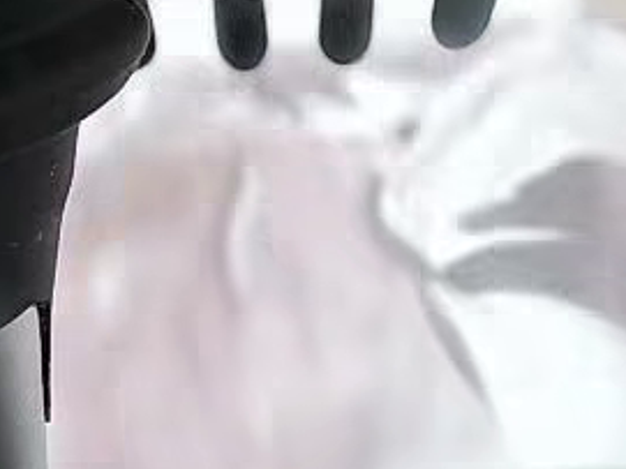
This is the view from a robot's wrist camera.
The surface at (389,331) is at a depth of 18.6 centimeters.
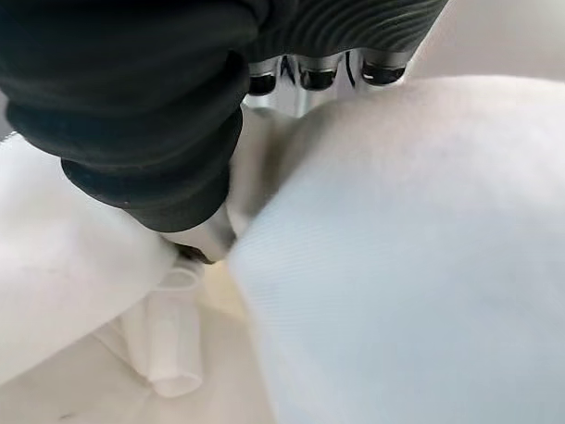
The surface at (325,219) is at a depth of 8.5 centimeters.
